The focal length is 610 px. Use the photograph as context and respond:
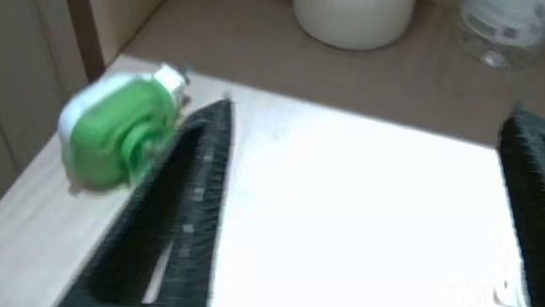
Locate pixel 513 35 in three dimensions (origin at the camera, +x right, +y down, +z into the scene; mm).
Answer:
(175, -85, 427)

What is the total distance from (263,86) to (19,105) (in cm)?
52.1

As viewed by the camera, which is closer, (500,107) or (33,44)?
(500,107)

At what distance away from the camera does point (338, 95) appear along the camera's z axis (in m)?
0.423

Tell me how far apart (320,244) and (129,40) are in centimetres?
22.0

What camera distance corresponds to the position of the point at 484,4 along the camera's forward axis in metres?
0.425

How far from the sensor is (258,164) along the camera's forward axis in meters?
0.379

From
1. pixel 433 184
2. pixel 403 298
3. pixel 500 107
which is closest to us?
pixel 403 298

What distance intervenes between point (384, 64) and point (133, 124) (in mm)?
198

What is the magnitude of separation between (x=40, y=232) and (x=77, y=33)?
0.152 meters

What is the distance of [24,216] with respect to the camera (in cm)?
34.8

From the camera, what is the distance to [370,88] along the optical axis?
429 mm

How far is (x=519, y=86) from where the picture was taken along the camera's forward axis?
43.7 centimetres

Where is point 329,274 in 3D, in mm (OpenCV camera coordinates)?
(32, 65, 329)

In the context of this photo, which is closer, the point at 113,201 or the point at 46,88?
the point at 113,201

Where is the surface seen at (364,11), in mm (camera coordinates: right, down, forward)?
(67, -102, 433)

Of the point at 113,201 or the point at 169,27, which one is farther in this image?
the point at 169,27

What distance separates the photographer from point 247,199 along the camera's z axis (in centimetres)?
36.1

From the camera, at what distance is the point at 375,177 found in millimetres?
374

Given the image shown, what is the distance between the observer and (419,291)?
0.324 m

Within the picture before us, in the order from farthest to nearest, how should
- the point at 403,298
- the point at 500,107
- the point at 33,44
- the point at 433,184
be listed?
the point at 33,44 > the point at 500,107 > the point at 433,184 > the point at 403,298

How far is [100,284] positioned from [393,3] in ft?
1.278

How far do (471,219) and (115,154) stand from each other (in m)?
0.208
